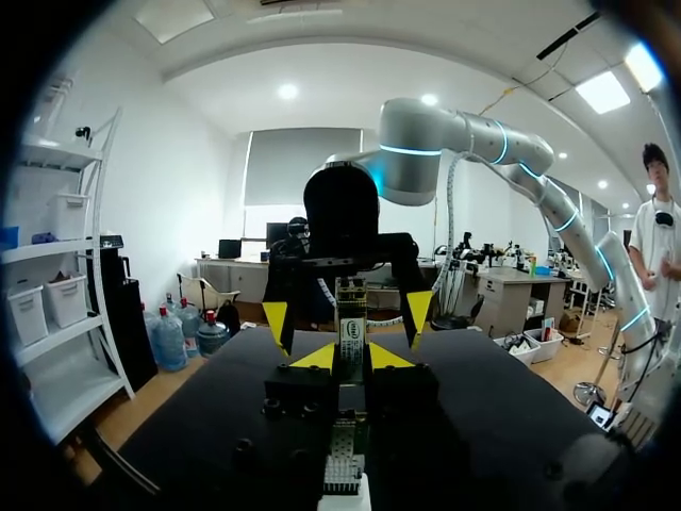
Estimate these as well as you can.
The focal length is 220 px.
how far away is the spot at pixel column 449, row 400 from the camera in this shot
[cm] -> 29
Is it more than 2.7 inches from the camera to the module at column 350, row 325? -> Yes.
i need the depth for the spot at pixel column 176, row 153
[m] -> 1.62
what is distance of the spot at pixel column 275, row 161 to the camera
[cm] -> 281
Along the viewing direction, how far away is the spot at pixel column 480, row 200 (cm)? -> 275
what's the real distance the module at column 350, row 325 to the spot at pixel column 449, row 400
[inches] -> 13
